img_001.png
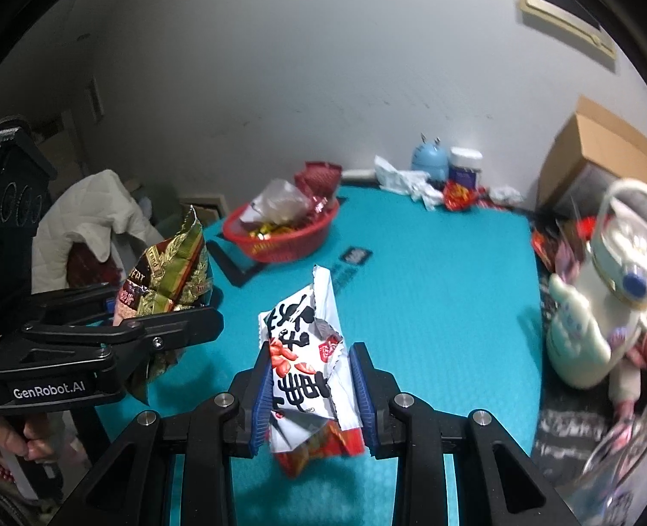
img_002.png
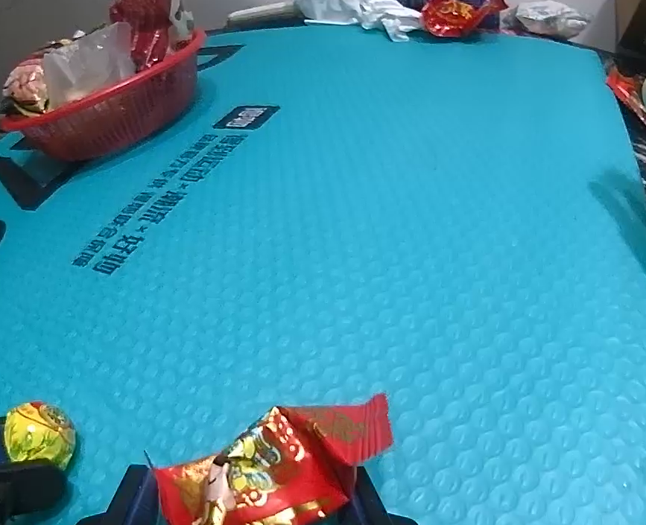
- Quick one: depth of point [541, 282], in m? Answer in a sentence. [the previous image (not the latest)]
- The camera is separated from point [541, 282] by 0.271 meters.
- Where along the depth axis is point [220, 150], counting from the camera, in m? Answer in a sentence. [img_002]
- Point [220, 150] appears at a camera distance of 0.286 meters.
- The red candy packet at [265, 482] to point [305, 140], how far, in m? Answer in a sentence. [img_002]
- The actual distance between the red candy packet at [265, 482] and point [305, 140] is close to 0.217 meters.
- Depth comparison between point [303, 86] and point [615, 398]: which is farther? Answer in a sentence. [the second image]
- As for point [303, 86] and point [615, 398], the farther away is point [303, 86].
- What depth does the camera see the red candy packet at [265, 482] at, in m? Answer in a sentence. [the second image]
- Seen from the camera, the red candy packet at [265, 482] lies at a depth of 0.098 meters.
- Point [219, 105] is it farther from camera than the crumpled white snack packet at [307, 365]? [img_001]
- Yes.
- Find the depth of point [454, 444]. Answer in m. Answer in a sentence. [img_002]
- Measured from the camera, point [454, 444] is 0.126 meters away.
